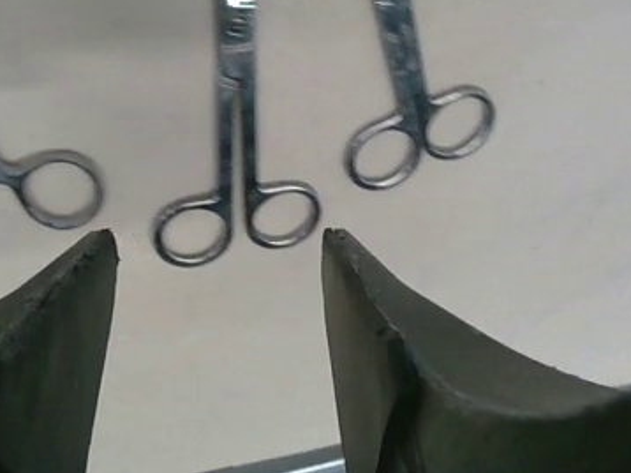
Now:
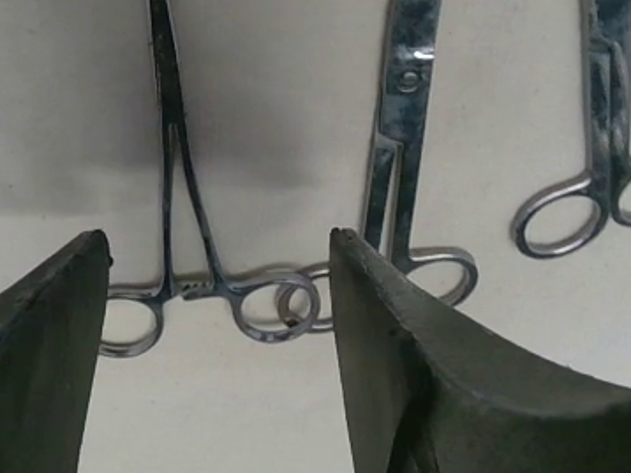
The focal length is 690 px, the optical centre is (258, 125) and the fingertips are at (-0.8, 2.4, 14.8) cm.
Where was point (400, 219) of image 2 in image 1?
[247, 152]
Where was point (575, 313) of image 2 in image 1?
[411, 243]
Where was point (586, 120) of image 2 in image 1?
[386, 60]
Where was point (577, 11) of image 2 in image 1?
out of view
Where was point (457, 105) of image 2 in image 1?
[282, 46]
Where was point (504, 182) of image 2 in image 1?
[329, 117]
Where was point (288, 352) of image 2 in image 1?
[168, 286]
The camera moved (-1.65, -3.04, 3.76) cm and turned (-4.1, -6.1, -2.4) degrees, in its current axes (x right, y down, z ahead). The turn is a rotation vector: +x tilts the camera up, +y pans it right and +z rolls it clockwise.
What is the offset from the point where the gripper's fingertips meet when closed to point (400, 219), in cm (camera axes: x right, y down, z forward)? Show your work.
Same point in image 1: (247, 152)
Lens distortion: small
With the camera's turn undone = (247, 152) rotated by (4.1, 6.1, 2.4) degrees = (321, 104)
Disparity in y = 104 - 219 = -115 px
Pixels from centre = 104 - 125 = -21 px
Depth = (focal length * move down - pixels from centre * move ahead) / disparity = (690 * (-3.04) - (-21) * 3.76) / (-115) = (-2097.6 - (-78.96)) / (-115) = -2018.64 / (-115) = 17.6 cm
Right of the camera = (x - centre x) * depth / focal length = (400 - 258) * 17.6 / 690 = 3.6 cm
Down from the camera = (y - centre y) * depth / focal length = (219 - 125) * 17.6 / 690 = 2.4 cm
Offset = (right, down, depth) - fingertips = (3.6, 2.4, 17.6) - (-0.8, 2.4, 14.8) = (4.4, 0.0, 2.8) cm
Is that point where the fingertips would close? no
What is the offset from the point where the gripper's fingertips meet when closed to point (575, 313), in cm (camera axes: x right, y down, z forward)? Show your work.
Same point in image 1: (411, 243)
Lens distortion: small
With the camera's turn undone = (411, 243) rotated by (4.1, 6.1, 2.4) degrees = (484, 203)
Disparity in y = 203 - 313 = -110 px
Pixels from centre = 203 - 125 = 78 px
Depth = (focal length * move down - pixels from centre * move ahead) / disparity = (690 * (-3.04) - 78 * 3.76) / (-110) = (-2097.6 - 293.28) / (-110) = -2390.88 / (-110) = 21.7 cm
Right of the camera ≈ 10.1 cm
Down from the camera ≈ 6.0 cm
Offset = (right, down, depth) - fingertips = (10.1, 6.0, 21.7) - (-0.8, 2.4, 14.8) = (10.9, 3.6, 6.9) cm
Is that point where the fingertips would close? no
